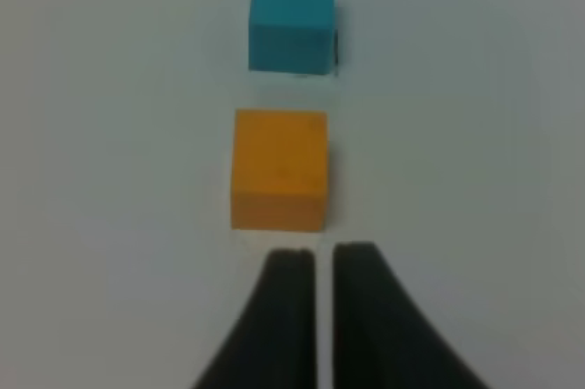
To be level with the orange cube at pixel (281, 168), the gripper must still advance 0.21 metres.
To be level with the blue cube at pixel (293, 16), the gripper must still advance 0.28 metres.
